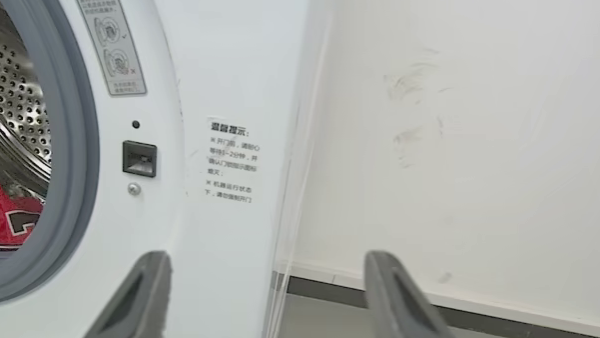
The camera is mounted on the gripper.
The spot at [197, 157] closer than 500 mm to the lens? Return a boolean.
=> true
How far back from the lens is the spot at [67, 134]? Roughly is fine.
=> 322 mm
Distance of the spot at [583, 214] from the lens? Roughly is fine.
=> 908 mm
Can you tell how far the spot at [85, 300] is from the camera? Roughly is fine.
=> 375 mm
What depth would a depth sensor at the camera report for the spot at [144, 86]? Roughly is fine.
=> 309 mm
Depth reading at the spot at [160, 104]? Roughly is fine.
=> 311 mm
